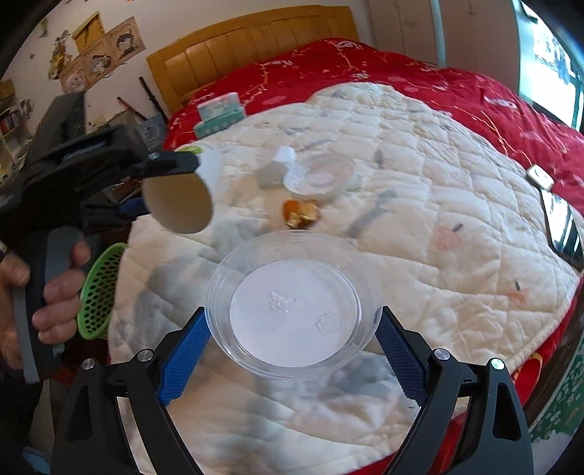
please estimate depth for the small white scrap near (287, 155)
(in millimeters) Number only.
298
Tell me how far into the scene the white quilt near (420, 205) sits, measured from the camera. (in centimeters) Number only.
20
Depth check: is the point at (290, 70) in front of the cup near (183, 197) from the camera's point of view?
nope
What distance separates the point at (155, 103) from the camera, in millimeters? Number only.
1300
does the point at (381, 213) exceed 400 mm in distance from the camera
nope
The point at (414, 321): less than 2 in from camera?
nope
